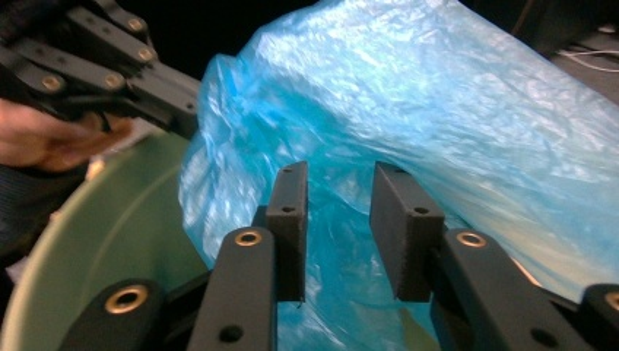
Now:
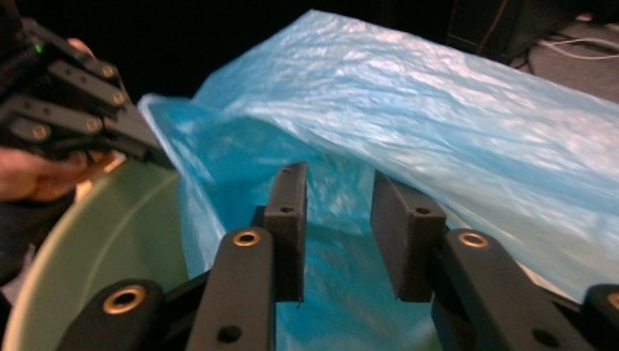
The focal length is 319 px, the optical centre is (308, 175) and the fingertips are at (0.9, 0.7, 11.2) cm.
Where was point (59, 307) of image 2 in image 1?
[58, 303]
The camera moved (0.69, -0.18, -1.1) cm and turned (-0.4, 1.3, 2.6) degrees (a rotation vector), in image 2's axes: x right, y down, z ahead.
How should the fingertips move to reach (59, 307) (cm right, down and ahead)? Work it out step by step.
Match in image 1: (58, 303)
Lens distortion: small
Corrected for the turn = (58, 303) rotated by (0.4, -1.3, -2.6) degrees = (53, 314)
Shift in y = 314 - 307 = 7 px, too small to triangulate
Estimated depth: about 16.4 cm
Right of the camera: about -13.0 cm
Down from the camera: about 6.9 cm
From the fingertips = (right, down, depth) - fingertips = (-13.0, 6.9, 16.4) - (0.9, 0.7, 11.2) = (-13.9, 6.2, 5.2) cm
If I closed now, would that point be between the fingertips? no
